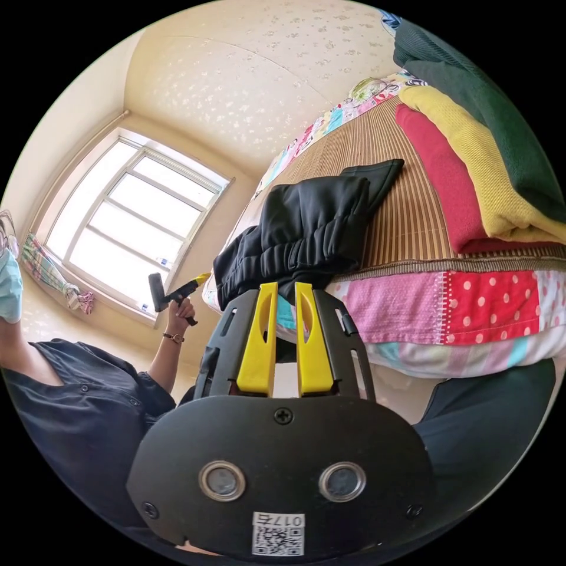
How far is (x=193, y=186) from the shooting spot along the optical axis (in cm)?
181.8

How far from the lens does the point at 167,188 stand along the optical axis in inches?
63.45

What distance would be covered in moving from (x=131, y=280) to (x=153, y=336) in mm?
683

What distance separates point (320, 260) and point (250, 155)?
89.62 inches

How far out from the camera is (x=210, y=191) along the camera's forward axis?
1947 mm

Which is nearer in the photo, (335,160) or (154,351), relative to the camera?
(335,160)

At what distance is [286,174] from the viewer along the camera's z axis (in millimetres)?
847

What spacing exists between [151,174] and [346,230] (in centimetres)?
264.2

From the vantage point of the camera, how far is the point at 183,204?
1757mm

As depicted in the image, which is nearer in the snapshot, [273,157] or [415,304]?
[415,304]

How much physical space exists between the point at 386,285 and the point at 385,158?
0.316 m

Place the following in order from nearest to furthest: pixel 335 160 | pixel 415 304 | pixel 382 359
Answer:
pixel 415 304 → pixel 382 359 → pixel 335 160

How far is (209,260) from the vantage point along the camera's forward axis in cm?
176.9

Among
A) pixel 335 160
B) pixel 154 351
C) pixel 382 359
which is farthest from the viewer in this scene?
pixel 154 351

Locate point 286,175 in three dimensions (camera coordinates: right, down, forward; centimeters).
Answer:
(3.7, -66.6, 84.1)

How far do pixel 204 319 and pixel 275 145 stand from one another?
2128mm

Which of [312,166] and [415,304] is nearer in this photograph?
[415,304]

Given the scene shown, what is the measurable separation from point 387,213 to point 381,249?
7.2cm

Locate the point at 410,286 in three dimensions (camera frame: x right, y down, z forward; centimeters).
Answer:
(14.6, -0.4, 15.3)

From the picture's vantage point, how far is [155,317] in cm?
147.0

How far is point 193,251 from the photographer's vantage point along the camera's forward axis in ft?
5.548

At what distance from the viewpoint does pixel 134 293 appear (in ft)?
4.677

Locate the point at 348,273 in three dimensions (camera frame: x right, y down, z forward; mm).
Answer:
(97, -23, 226)
